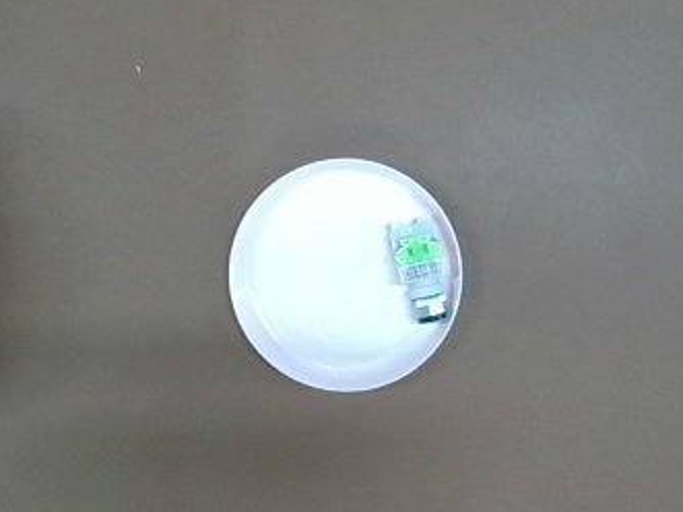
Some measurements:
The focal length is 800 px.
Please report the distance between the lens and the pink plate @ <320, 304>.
64.4 centimeters or so.
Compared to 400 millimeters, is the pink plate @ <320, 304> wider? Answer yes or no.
no
